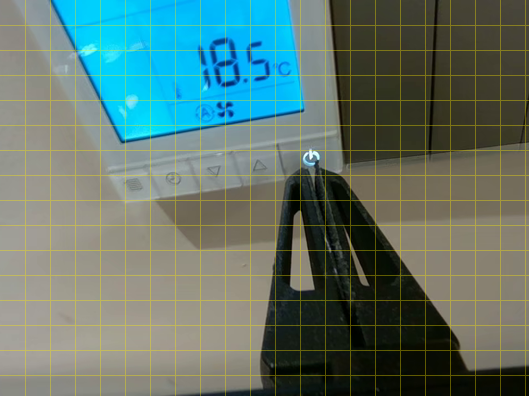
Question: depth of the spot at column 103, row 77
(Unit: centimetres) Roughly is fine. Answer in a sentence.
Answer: The distance from the camera to the spot at column 103, row 77 comes out to 11 cm.

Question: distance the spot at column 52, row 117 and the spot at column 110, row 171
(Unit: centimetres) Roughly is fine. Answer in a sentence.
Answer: The distance of the spot at column 52, row 117 from the spot at column 110, row 171 is about 3 cm.

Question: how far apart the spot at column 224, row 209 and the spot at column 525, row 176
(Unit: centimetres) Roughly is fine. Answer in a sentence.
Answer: Between the spot at column 224, row 209 and the spot at column 525, row 176, the distance is 12 cm.

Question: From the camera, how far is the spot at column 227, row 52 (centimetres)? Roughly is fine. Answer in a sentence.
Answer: The image puts the spot at column 227, row 52 at a depth of 10 cm.

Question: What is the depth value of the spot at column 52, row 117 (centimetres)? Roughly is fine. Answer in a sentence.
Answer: From the lens, the spot at column 52, row 117 is about 13 cm away.

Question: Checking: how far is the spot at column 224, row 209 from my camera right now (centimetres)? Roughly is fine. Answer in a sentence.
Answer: The distance between the lens and the spot at column 224, row 209 is 16 cm.

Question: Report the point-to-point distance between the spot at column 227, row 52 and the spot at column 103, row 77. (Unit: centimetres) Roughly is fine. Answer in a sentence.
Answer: As the crow flies, the spot at column 227, row 52 to the spot at column 103, row 77 is 4 cm.

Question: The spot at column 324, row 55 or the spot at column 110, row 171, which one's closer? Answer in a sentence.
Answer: In the comparison between the spot at column 110, row 171 and the spot at column 324, row 55, the closer to the camera is the spot at column 324, row 55.

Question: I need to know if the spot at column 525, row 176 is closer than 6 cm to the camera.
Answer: no

